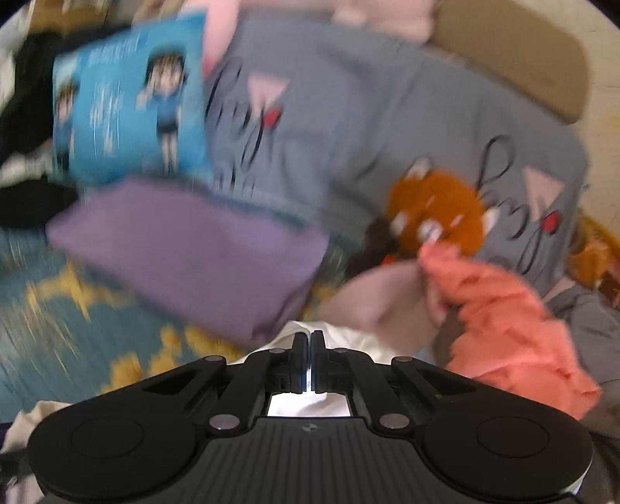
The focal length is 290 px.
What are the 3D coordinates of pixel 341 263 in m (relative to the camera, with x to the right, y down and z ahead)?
(0.048, -0.010, 0.447)

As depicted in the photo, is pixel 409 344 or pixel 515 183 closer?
pixel 409 344

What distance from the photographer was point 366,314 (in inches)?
12.47

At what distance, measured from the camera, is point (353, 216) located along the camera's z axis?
515 mm

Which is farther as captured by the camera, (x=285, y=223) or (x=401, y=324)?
(x=285, y=223)

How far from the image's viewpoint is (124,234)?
12.78 inches

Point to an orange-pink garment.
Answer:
[508,321]

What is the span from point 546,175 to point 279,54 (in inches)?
23.19

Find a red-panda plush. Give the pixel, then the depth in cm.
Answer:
(437, 209), 32.4 cm

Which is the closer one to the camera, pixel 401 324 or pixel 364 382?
pixel 364 382

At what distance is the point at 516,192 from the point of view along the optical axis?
419mm

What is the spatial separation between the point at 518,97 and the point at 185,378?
640 millimetres

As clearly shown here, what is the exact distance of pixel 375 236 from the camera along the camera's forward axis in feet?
1.30

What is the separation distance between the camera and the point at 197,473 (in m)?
0.04

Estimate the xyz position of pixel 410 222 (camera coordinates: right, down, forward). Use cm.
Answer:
(12.5, -6.1, 34.7)

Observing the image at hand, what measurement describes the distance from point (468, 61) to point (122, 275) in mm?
686

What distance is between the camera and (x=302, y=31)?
17.82 inches

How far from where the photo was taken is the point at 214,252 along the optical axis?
1.151 feet

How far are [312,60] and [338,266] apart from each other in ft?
1.36
